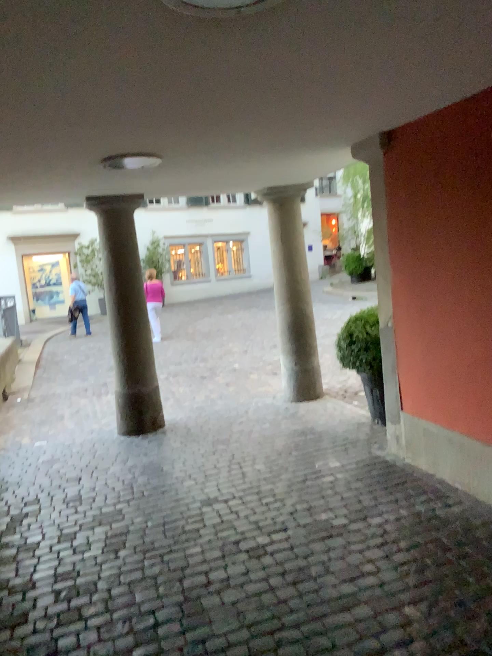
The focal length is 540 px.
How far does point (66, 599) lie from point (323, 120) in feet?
8.64

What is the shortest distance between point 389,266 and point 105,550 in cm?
240

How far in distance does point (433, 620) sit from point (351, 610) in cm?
31

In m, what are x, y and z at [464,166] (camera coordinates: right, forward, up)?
(1.13, 2.80, 0.80)

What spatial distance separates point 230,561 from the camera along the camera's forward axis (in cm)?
264

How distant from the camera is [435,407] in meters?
3.32

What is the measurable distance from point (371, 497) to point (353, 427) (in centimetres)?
137

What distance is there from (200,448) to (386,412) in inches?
61.1

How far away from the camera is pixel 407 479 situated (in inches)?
133

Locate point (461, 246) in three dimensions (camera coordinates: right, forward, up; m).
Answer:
(1.16, 2.92, 0.40)

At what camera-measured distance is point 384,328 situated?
3.81 metres

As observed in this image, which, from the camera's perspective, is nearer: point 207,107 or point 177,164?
point 207,107

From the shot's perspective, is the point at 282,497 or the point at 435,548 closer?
the point at 435,548

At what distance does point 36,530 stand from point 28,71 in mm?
2533

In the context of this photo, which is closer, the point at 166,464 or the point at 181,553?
the point at 181,553

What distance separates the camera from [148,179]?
13.5ft

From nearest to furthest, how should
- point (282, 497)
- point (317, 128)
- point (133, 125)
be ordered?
1. point (133, 125)
2. point (317, 128)
3. point (282, 497)

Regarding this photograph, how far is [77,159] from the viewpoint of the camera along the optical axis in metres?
3.21

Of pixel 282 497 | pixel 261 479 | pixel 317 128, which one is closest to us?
pixel 317 128

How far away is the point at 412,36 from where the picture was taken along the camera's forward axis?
5.96 ft

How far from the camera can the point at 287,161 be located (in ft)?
13.3

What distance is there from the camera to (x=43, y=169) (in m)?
3.43

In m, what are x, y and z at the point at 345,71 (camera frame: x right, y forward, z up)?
(0.39, 2.11, 0.97)
